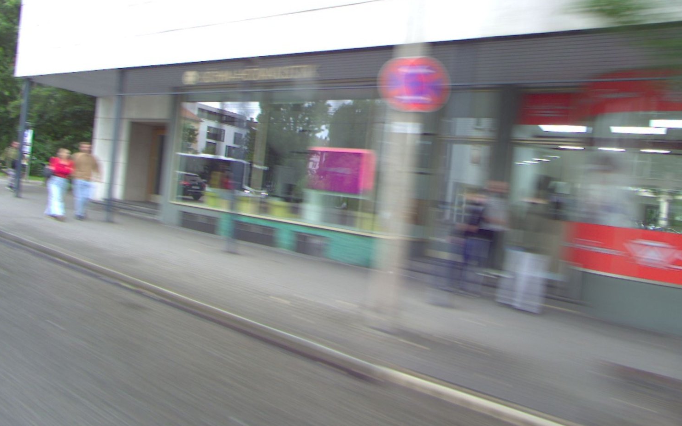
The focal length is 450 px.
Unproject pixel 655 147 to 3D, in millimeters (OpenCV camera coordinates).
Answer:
(6129, -1230, 8420)

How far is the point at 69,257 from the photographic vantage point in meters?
7.42

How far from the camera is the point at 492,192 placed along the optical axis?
7.88m

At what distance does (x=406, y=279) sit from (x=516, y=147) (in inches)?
124

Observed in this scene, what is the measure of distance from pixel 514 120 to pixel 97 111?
46.7 feet

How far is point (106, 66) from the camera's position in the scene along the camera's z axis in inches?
453

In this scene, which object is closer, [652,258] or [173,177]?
[652,258]

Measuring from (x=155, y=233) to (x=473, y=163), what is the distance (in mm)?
7488

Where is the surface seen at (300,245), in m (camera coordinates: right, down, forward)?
(-0.88, 0.68, 10.05)

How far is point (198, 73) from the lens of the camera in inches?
419

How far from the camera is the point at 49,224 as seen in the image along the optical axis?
33.3ft

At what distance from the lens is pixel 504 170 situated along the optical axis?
821cm

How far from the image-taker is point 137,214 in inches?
533

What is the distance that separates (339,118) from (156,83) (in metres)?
5.23

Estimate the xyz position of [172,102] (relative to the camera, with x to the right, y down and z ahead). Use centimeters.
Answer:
(-460, -291, 1276)

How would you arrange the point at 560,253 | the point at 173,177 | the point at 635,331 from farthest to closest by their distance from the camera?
the point at 173,177
the point at 560,253
the point at 635,331

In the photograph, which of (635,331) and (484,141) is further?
(484,141)

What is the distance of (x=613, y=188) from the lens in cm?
668

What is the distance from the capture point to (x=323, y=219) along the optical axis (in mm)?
11074

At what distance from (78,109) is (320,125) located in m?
11.0

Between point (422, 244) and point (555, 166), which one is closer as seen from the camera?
point (422, 244)

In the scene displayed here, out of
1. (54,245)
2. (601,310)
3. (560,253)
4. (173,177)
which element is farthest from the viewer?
(173,177)

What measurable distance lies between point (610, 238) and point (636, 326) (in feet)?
4.16
